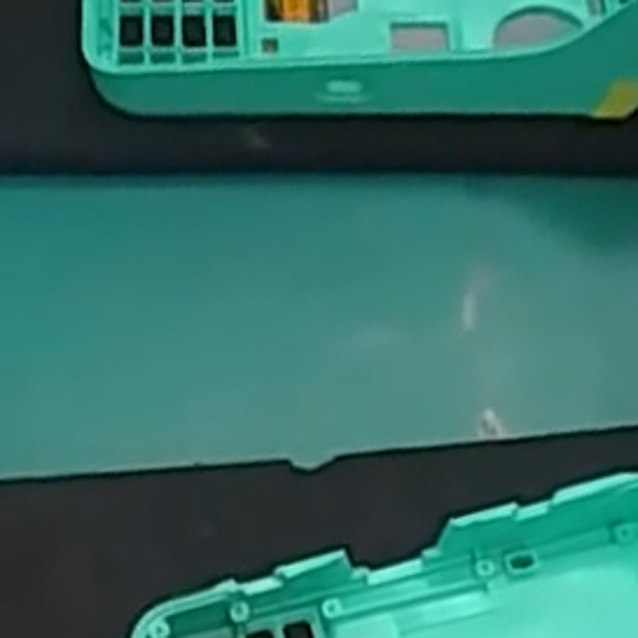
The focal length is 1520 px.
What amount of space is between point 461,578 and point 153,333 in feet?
0.41

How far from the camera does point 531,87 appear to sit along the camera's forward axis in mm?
401

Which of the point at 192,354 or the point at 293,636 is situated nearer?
the point at 293,636

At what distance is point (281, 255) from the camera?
415mm

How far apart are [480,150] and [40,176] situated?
11.7cm

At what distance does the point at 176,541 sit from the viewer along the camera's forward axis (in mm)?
357

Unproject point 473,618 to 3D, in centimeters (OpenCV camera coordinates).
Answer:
(3.4, 6.5, 33.1)

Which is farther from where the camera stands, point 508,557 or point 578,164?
point 578,164

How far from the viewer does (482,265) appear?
1.365ft

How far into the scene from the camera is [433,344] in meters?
0.42

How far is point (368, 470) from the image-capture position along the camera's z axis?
35.8 centimetres

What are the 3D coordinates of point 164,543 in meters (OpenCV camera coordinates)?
(-0.036, 0.053, 0.357)

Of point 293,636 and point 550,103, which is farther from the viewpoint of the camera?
point 550,103

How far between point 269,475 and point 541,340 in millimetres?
99

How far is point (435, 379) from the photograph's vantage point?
0.42 m

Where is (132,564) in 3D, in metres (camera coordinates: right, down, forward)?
(-0.044, 0.058, 0.356)

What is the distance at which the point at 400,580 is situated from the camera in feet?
1.10

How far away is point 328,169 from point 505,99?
1.97 inches

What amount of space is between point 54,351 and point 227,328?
0.05 m

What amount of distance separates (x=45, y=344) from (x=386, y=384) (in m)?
0.10

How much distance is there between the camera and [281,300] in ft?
1.37
